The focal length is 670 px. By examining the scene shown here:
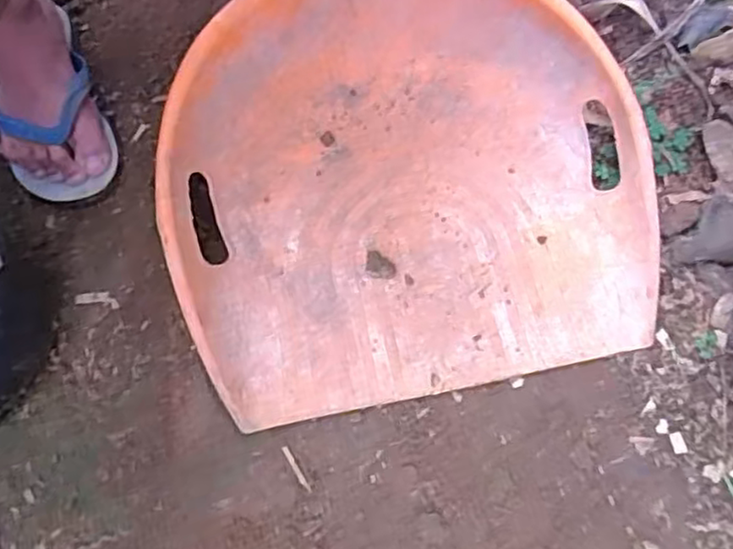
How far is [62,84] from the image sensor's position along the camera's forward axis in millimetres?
676

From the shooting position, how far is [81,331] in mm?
628

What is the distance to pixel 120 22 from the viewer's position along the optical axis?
2.469 feet

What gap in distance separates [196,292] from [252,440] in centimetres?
13.2

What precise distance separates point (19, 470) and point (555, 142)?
1.821 feet

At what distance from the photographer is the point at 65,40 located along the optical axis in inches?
27.83

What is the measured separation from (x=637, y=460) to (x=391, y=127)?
39.1 cm

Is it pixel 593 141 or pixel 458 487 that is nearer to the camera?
pixel 458 487

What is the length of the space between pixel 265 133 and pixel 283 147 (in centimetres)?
2.4

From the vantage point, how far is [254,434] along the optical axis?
59.6 centimetres

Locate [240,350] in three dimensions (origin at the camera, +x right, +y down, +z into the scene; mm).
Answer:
(-106, 60, 600)

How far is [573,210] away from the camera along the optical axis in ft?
2.12

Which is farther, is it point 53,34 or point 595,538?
point 53,34

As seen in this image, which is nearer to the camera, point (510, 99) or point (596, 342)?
point (596, 342)

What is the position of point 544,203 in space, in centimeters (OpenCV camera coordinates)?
(17.7, -7.4, 65.0)

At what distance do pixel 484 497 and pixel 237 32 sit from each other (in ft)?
1.51

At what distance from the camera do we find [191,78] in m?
0.59

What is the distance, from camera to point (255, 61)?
0.64 metres

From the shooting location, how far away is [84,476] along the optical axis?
0.59 metres

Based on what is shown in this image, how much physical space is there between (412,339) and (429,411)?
63mm

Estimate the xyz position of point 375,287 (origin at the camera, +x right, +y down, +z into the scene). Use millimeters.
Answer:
(10, 7, 631)
